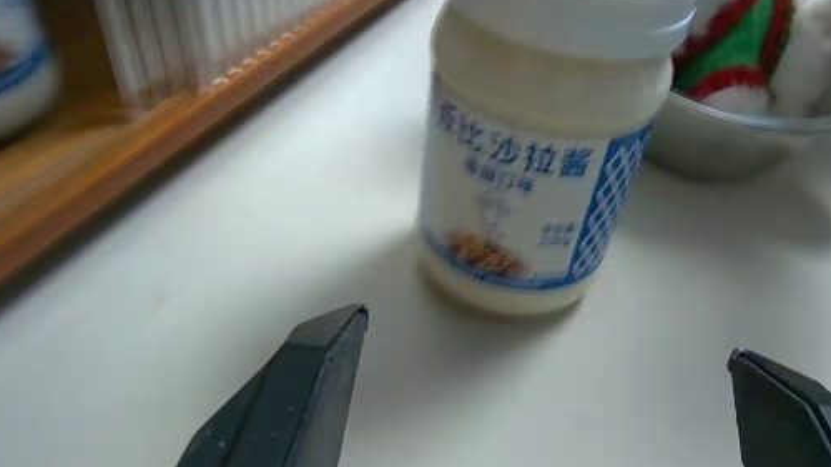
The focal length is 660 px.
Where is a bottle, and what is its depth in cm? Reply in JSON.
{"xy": [564, 19], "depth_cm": 15.1}
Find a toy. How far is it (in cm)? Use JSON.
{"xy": [763, 44], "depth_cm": 26.9}
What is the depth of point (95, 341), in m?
0.187
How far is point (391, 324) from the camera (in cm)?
20.7
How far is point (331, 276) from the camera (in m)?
0.217
